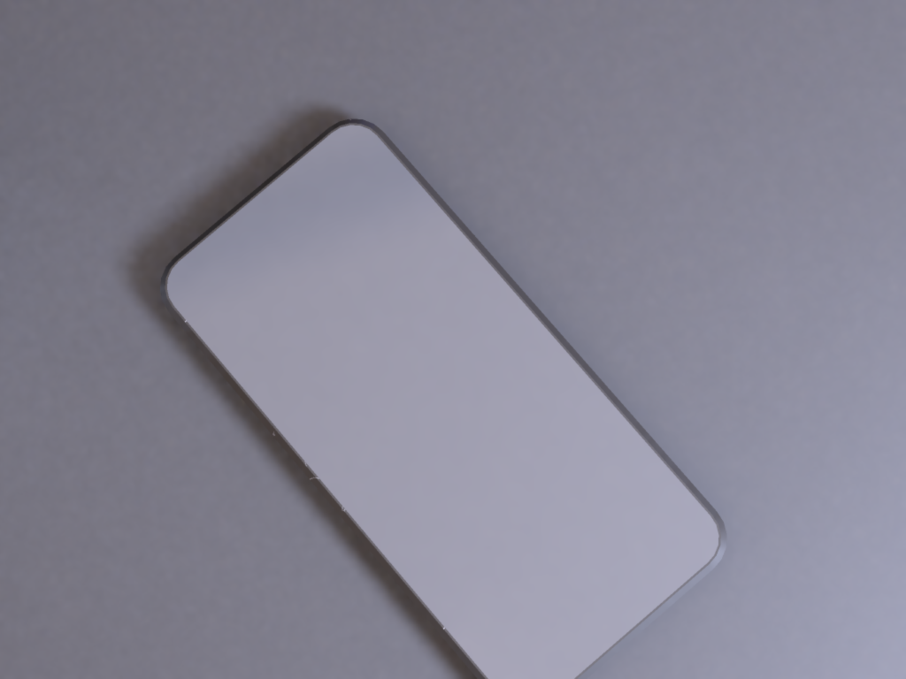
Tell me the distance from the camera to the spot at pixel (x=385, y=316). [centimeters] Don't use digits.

Forty-eight centimetres.

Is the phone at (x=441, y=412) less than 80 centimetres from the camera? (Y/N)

Y.

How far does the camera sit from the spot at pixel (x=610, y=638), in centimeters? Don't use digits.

Forty-six centimetres.

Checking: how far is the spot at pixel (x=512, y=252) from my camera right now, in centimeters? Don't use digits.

Forty-eight centimetres.

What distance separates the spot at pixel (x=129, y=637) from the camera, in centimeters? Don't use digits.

Forty-eight centimetres.

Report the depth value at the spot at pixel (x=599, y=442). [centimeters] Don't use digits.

Forty-seven centimetres.

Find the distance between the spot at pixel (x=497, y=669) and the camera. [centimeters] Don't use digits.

Forty-six centimetres.

